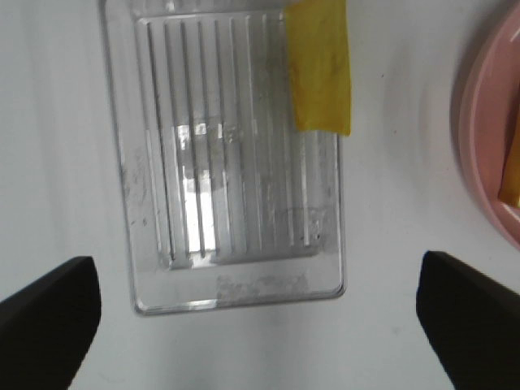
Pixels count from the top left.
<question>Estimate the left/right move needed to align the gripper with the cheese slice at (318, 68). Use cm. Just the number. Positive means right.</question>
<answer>3.9</answer>
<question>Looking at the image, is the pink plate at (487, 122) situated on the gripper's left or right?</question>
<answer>right</answer>
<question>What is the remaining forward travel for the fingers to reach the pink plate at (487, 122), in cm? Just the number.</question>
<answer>17.4</answer>
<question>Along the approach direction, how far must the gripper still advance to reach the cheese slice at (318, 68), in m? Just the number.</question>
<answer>0.153</answer>
